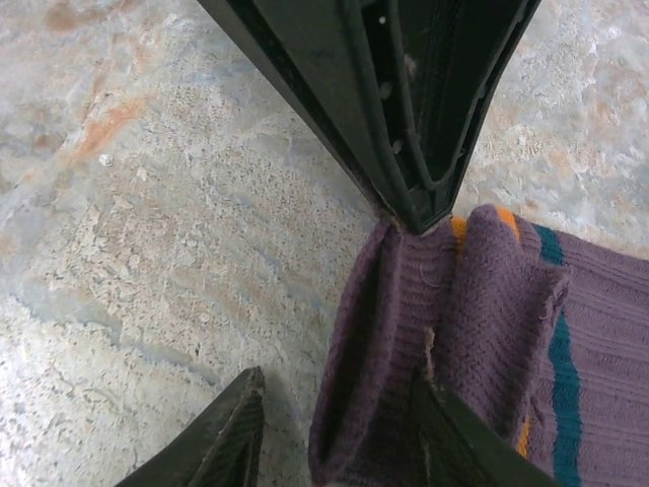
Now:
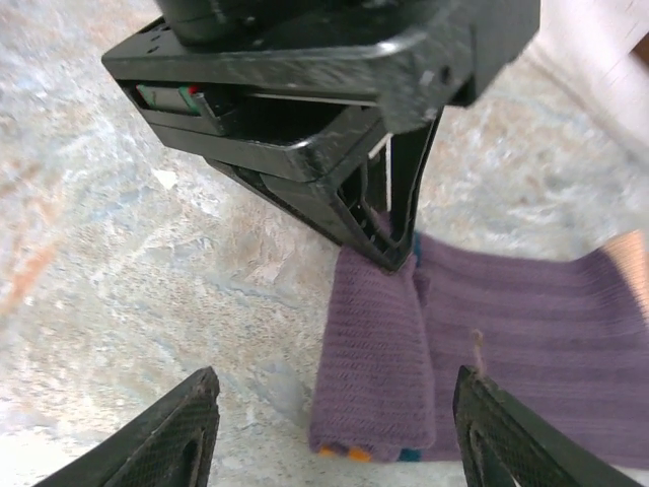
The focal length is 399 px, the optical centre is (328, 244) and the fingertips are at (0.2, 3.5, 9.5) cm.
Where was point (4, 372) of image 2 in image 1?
[59, 241]
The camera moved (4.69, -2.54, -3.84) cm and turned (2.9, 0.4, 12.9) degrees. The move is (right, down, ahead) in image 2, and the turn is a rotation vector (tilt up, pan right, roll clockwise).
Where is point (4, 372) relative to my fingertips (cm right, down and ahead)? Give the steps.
Match in image 1: (59, 241)
Lens distortion: small
Corrected for the turn = (59, 241) rotated by (-2.9, -0.4, -12.9) degrees = (62, 322)
Shift in x = 62 - 4 = 58 px
Pixels from centre = 62 - 328 = -266 px
Depth = (focal length × move right - pixels from centre × move ahead) / shift = (399 × 4.69 - (-266) × (-3.84)) / 58 = (1871.31 - 1021.44) / 58 = 849.87 / 58 = 14.7 cm
Right of the camera ≈ -12.1 cm
Down from the camera ≈ 4.8 cm
From the fingertips = (right, down, depth) - fingertips = (-12.1, 4.8, 14.7) - (0.2, 3.5, 9.5) = (-12.3, 1.3, 5.2) cm
Between the fingers? no
